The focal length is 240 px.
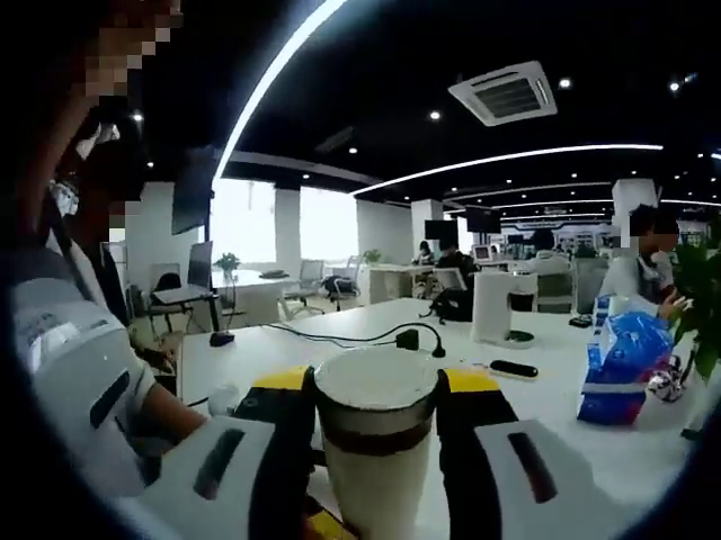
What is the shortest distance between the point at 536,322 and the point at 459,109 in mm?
3063

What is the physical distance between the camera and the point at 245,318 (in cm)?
271.6

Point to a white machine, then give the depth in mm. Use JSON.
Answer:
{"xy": [496, 307], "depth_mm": 628}

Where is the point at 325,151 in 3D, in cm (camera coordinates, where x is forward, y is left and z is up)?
(404.5, 91.3, 211.5)

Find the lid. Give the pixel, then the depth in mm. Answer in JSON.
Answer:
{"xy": [375, 388], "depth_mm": 87}

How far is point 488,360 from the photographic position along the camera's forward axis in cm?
52.5

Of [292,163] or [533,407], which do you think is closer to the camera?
[533,407]

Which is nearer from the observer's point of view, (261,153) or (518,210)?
(261,153)

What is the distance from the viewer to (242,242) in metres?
4.268

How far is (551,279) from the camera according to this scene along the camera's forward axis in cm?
178.6

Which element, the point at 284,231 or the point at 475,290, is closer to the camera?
the point at 475,290

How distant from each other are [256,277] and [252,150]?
255.2cm

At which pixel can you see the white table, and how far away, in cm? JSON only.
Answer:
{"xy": [530, 360], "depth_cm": 47.9}

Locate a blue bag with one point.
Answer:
[624,366]

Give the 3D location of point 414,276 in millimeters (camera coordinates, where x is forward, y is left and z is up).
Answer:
(4172, -715, -220)

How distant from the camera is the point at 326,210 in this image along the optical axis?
5611 mm

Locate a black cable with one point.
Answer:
(373,339)

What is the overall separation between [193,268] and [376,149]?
12.508ft

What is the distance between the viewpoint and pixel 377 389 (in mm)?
86

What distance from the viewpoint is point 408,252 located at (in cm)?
653.0

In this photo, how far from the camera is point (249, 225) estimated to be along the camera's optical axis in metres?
4.381

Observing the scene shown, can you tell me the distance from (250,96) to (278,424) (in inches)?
113.27
